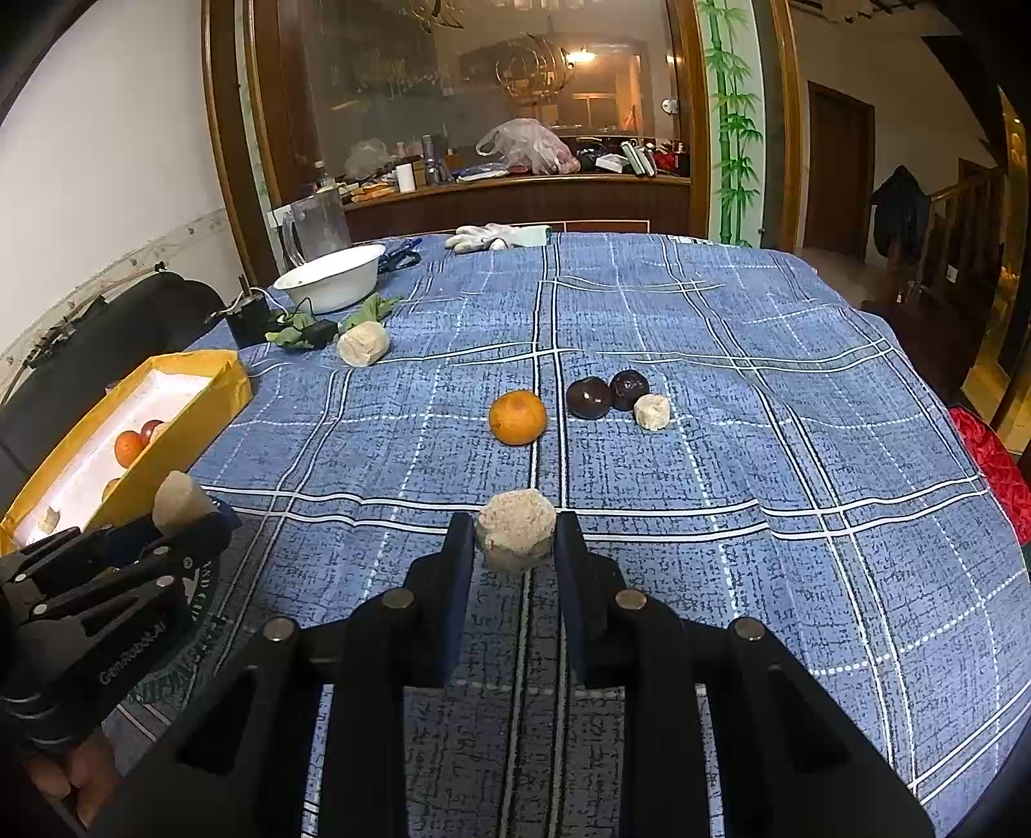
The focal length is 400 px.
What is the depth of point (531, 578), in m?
0.159
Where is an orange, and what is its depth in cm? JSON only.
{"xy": [517, 417], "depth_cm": 21.2}
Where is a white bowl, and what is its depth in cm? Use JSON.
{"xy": [334, 280], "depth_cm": 39.7}
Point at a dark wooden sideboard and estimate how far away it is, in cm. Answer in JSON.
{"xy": [571, 202], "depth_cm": 80.0}
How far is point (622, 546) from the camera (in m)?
0.164
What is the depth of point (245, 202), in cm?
103.9
